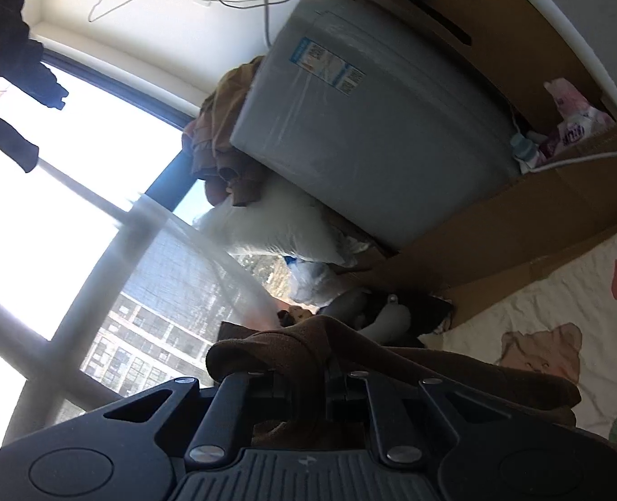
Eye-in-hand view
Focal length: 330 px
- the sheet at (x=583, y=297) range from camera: 19.8 in
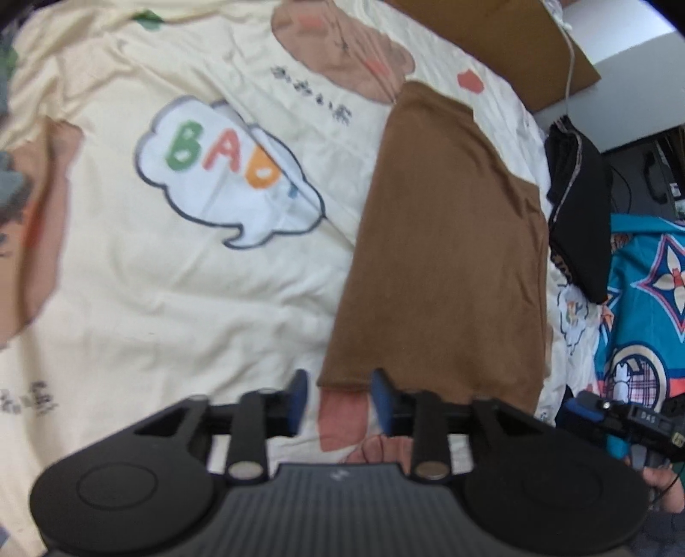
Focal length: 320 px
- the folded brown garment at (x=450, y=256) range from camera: 11.8 in
